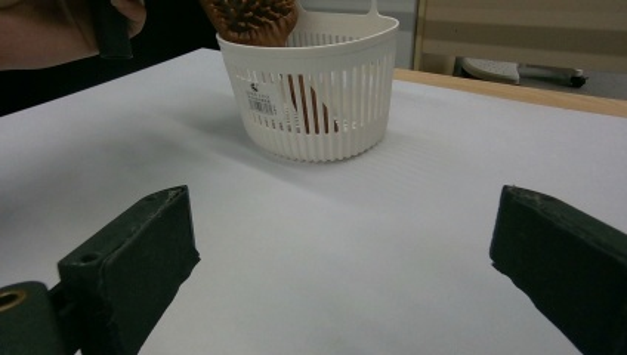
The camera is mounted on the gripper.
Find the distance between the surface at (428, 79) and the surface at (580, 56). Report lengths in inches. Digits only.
41.1
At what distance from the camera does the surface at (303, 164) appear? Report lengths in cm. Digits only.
28.6
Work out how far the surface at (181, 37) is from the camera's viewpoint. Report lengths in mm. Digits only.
972
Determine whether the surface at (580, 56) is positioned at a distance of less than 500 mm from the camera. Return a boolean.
false
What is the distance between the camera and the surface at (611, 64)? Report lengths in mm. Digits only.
1075
